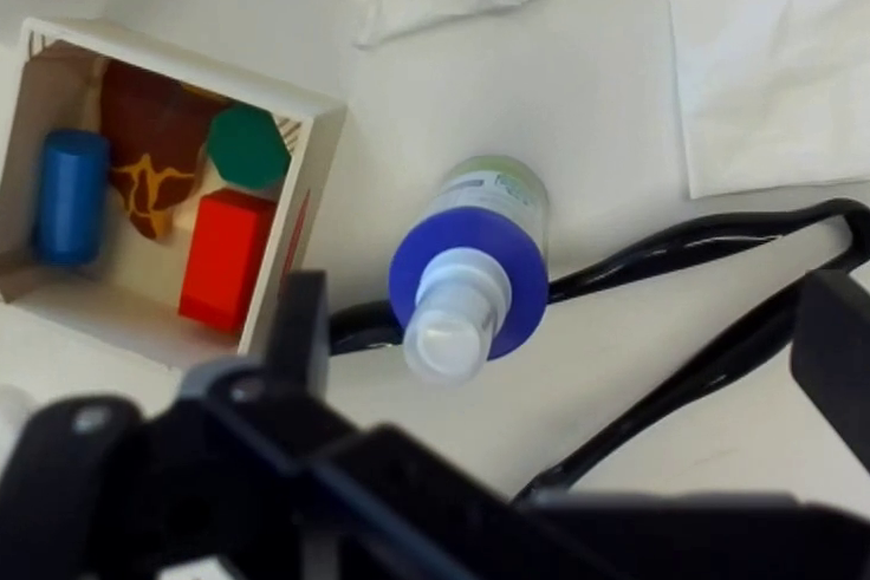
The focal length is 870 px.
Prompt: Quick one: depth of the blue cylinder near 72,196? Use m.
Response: Its depth is about 0.408 metres.

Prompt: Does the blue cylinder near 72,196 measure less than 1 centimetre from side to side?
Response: No

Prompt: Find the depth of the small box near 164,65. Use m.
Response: Its depth is about 0.363 metres.

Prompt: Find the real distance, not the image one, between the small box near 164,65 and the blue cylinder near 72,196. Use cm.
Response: 9.0 centimetres or so.

